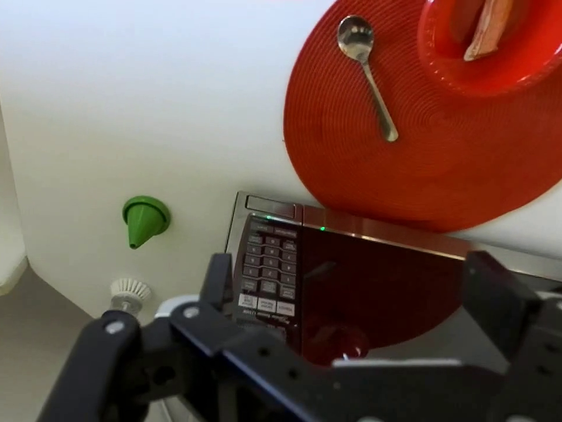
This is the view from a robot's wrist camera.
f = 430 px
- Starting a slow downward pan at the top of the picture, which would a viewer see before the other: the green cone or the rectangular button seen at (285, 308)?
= the green cone
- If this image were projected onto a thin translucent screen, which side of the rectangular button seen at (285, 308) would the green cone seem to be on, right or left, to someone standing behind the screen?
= right
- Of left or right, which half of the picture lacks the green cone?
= right
